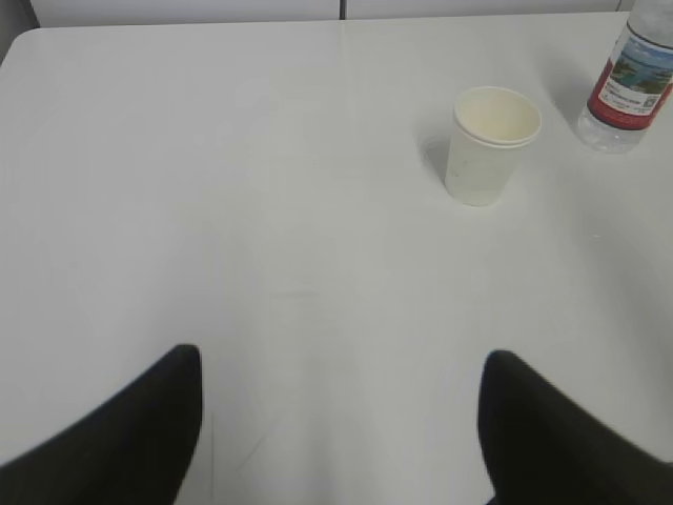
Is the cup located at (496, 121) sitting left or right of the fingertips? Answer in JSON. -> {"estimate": "right"}
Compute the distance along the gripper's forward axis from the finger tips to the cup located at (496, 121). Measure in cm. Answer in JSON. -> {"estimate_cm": 36.0}
